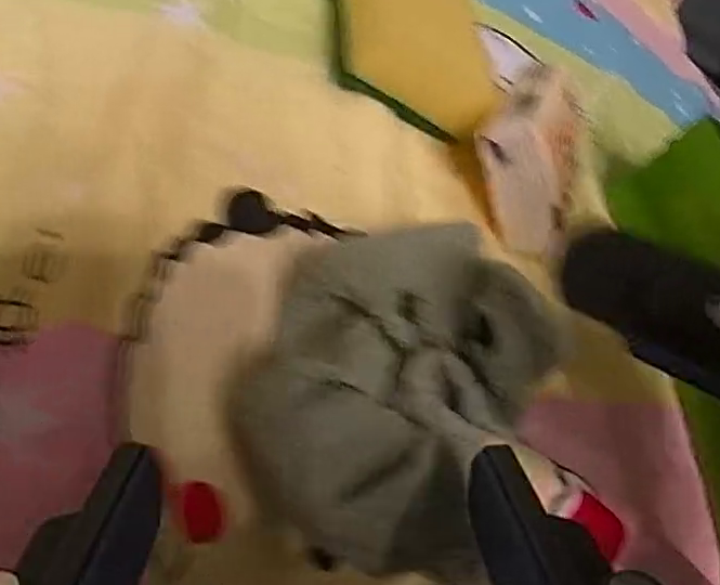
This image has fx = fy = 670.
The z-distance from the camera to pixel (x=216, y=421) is 15.3 centimeters.
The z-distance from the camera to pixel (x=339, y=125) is 23.1 centimeters.
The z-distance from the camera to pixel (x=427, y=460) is 14.2 centimeters.
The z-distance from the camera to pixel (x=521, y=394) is 16.5 centimeters.
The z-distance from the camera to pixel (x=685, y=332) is 11.9 centimeters.
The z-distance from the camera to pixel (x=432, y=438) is 14.6 centimeters.
